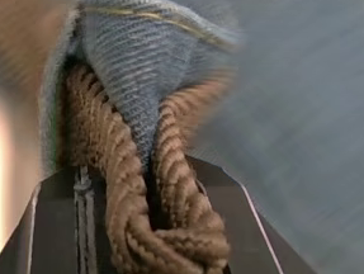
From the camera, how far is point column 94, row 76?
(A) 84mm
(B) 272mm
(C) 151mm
A
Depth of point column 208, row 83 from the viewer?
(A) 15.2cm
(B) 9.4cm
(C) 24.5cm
B
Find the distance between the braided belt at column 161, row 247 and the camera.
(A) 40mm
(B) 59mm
B
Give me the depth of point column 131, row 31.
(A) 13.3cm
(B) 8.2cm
B
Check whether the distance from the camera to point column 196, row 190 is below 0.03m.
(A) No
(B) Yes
A
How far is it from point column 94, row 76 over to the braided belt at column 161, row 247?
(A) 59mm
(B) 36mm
B
